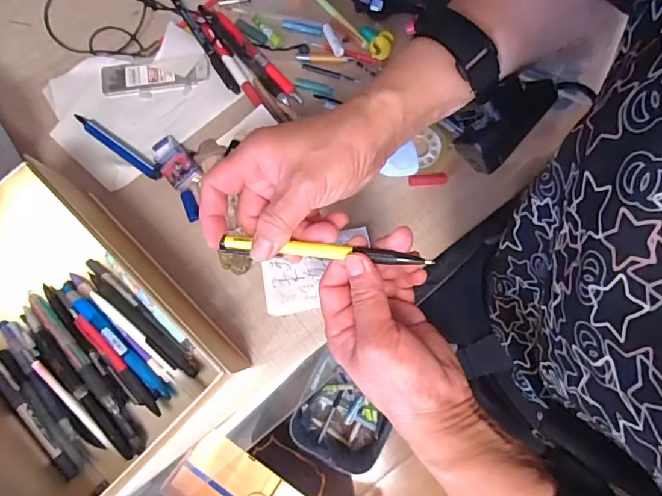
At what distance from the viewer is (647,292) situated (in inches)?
6.92

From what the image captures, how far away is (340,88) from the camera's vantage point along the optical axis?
1.607ft

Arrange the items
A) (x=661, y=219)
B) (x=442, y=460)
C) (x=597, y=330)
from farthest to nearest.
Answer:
(x=442, y=460) > (x=597, y=330) > (x=661, y=219)

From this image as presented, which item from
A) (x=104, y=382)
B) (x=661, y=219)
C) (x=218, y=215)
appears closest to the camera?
(x=661, y=219)

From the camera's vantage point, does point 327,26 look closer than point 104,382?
No

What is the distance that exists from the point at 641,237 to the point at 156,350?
15.04 inches

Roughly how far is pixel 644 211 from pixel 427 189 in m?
0.30

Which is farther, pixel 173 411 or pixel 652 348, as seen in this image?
pixel 173 411

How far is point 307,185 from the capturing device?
10.54 inches

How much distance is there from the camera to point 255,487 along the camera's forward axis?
78.8cm

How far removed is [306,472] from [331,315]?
0.68 m

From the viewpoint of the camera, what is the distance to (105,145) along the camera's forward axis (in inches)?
18.42

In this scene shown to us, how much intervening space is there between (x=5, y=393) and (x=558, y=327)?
0.45 meters

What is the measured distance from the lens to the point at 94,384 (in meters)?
0.41

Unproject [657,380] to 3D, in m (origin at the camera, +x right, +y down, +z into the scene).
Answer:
(0.121, 0.049, 0.169)

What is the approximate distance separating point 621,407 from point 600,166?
0.334 feet

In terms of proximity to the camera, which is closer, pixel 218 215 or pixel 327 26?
pixel 218 215

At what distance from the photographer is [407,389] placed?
26.1 centimetres

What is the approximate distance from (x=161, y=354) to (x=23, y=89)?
0.33 m

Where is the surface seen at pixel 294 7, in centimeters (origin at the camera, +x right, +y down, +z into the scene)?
(-4.1, -27.2, 51.2)

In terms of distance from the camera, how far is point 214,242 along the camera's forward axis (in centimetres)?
29.7

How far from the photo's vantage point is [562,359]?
234 millimetres

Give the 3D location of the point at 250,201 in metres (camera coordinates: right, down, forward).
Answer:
(-0.053, -0.031, 0.305)
